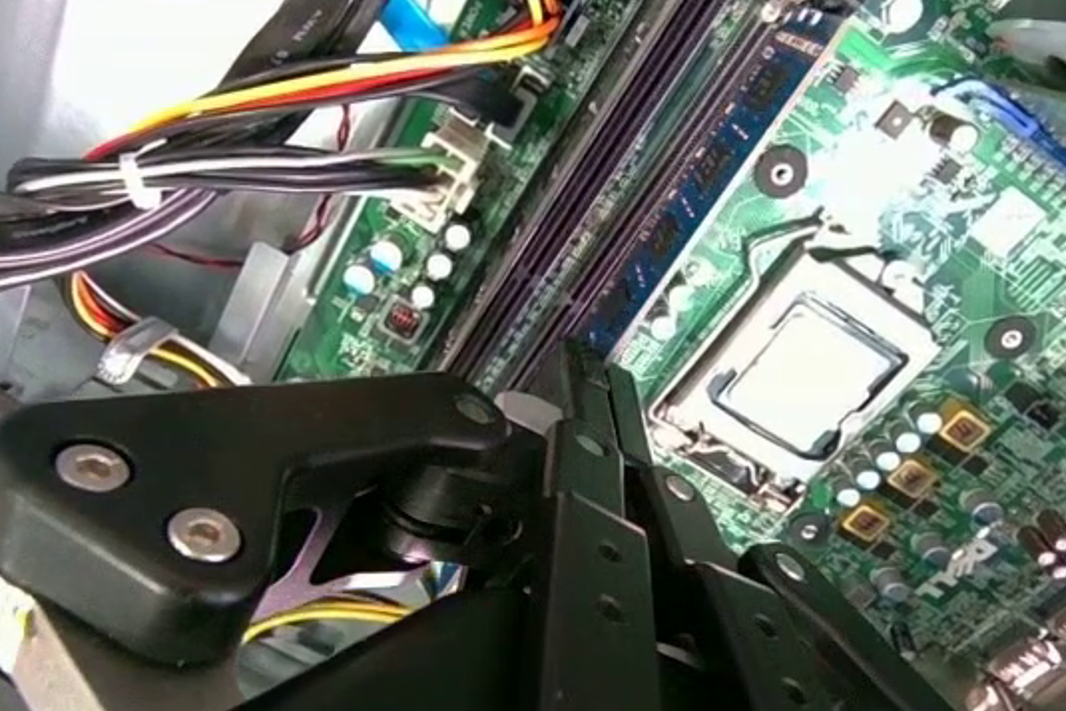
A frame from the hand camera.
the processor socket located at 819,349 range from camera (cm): 20
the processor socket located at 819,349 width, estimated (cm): 6
